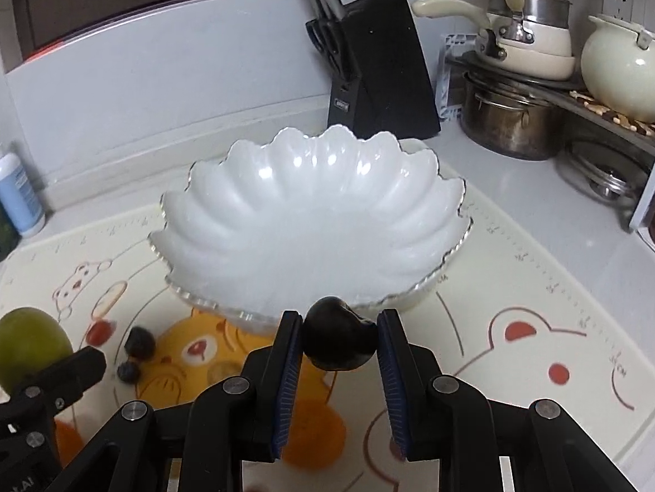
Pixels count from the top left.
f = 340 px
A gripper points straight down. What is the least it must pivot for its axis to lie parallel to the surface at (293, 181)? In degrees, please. 48 deg.
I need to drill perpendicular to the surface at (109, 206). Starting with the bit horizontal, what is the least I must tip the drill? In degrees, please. 90 deg.
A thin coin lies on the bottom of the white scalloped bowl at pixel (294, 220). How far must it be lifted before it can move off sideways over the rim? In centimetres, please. 6.2 centimetres.
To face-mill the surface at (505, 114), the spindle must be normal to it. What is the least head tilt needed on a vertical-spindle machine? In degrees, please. 83 deg.
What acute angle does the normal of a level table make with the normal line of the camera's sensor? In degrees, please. 48 deg.
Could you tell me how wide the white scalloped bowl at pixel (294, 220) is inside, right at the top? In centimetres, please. 27.0 centimetres.
